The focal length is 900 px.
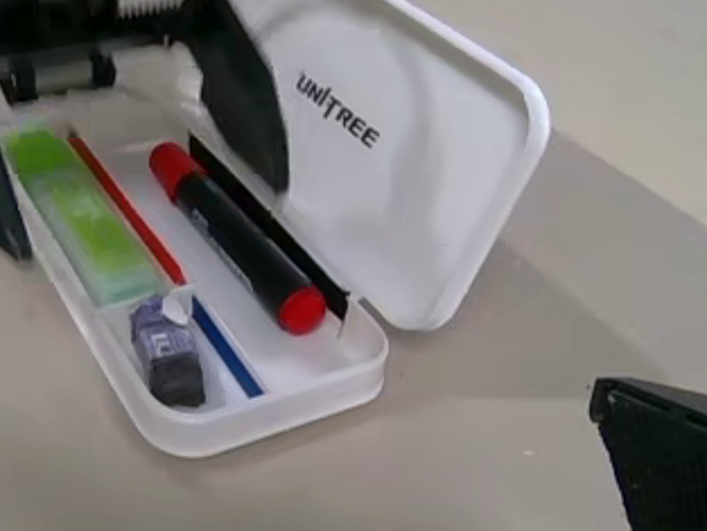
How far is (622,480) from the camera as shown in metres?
0.101

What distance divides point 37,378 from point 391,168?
0.135m

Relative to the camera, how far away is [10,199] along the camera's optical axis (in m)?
0.258

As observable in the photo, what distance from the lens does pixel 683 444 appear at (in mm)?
89

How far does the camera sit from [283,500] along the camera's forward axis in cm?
24.0

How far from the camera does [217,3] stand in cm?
30.8

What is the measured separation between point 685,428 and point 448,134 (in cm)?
20.8

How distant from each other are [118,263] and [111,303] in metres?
0.018

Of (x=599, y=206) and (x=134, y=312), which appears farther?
(x=599, y=206)

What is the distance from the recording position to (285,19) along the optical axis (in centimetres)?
34.3

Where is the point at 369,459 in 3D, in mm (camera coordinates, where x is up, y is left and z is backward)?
(-56, -4, -256)

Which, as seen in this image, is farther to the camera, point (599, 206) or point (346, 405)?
point (599, 206)

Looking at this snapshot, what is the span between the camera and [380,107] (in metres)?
0.311

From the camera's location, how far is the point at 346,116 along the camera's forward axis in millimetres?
323

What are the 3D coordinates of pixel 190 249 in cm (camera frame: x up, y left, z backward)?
(0.6, 6.1, -33.1)

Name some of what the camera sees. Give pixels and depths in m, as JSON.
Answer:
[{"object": "white pencil case", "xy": [403, 152], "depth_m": 0.302}, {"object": "red marker", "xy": [240, 249], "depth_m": 0.307}, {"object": "light-green marker", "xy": [80, 211], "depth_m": 0.327}]
